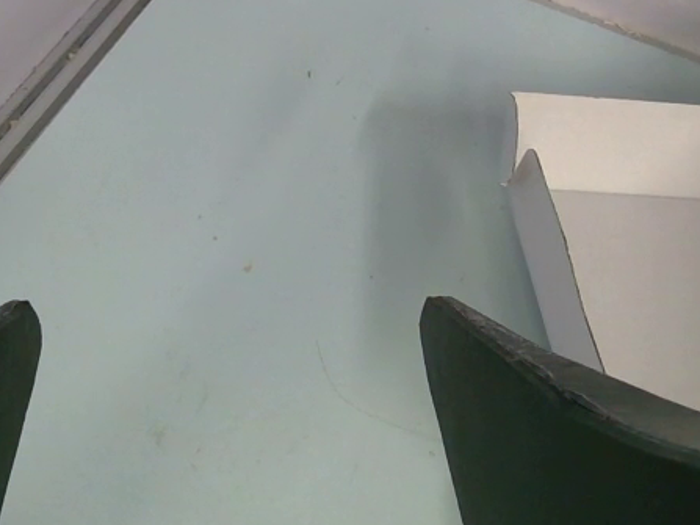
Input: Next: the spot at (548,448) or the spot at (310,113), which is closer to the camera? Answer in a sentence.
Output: Depth-wise, of the spot at (548,448) and the spot at (310,113), the nearer is the spot at (548,448).
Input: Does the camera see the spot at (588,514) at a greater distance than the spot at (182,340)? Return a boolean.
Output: false
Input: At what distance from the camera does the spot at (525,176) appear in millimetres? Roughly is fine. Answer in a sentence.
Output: The camera sees the spot at (525,176) at a depth of 409 millimetres.
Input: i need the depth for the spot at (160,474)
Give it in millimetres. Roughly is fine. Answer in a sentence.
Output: Seen from the camera, the spot at (160,474) lies at a depth of 348 millimetres.
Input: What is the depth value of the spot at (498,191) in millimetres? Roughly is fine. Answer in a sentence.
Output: Seen from the camera, the spot at (498,191) lies at a depth of 491 millimetres.
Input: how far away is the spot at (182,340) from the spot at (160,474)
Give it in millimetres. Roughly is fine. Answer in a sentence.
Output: The straight-line distance between the spot at (160,474) and the spot at (182,340) is 76 millimetres.
